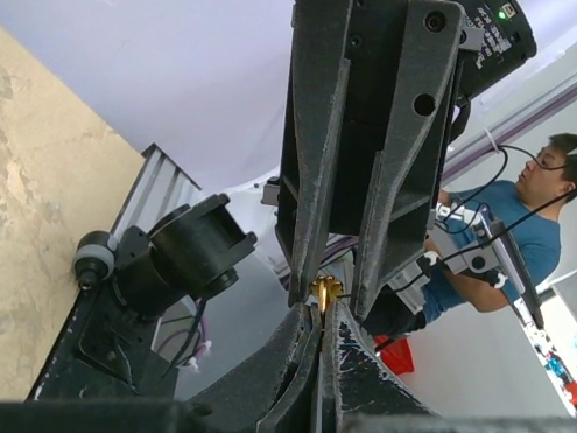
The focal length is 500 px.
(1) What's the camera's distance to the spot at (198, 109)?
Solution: 74.8 cm
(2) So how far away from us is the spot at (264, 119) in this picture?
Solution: 75.7 cm
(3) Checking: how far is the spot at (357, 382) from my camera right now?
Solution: 8.3 cm
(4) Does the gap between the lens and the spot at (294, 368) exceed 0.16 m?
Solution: no
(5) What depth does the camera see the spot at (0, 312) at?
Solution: 43.1 cm
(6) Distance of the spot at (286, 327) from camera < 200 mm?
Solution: yes
